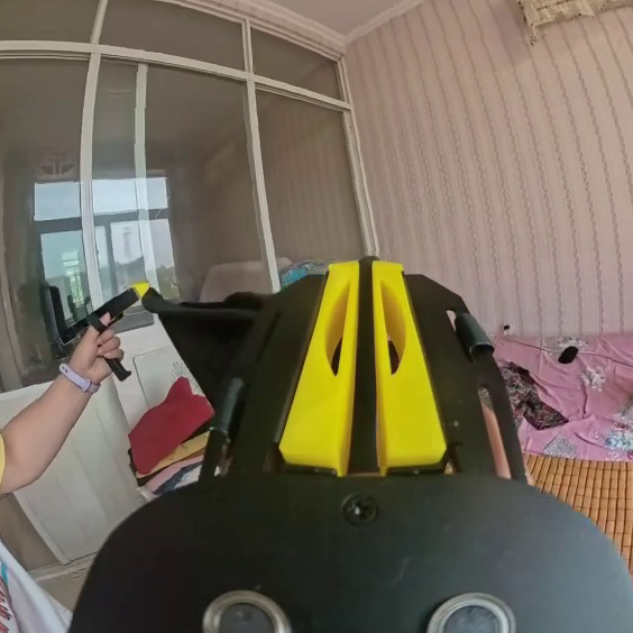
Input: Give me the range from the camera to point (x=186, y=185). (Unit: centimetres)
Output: It's roughly 148.1 cm from the lens.
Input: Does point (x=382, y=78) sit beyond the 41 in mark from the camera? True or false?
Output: true
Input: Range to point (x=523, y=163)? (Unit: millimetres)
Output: About 1353 mm from the camera.
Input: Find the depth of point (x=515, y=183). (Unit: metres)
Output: 1.426 m from the camera.
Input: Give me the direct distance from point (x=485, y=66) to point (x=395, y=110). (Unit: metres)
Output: I get 0.705 m.
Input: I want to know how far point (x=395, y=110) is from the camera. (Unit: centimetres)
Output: That's 182.3 cm.
